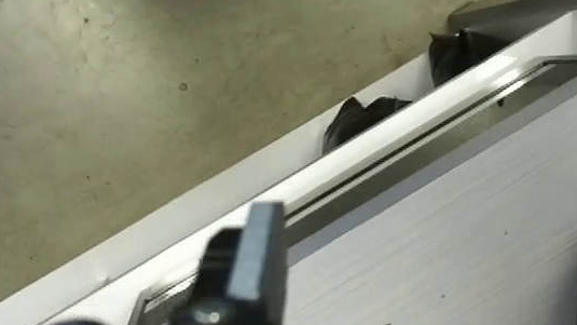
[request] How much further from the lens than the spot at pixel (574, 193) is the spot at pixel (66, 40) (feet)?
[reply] 3.1 feet
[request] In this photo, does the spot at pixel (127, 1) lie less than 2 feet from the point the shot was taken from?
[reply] no
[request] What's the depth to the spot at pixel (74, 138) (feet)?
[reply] 4.8 feet
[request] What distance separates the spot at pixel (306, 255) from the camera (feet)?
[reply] 1.6 feet
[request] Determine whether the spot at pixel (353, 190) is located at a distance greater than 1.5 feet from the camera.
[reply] yes
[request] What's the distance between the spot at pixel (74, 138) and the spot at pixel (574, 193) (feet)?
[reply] 3.7 feet
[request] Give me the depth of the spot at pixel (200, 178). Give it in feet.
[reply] 4.8 feet
